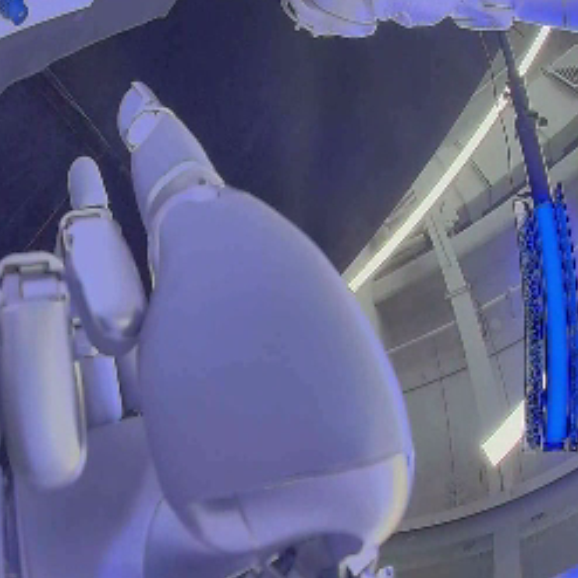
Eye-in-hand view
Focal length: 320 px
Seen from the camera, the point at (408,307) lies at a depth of 313.7 cm.
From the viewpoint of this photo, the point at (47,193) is 65.6 cm away.
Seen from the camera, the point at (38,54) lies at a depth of 24.3 cm.
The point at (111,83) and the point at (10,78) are 67.1 cm apart.
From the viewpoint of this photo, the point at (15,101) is 53.9 cm away.
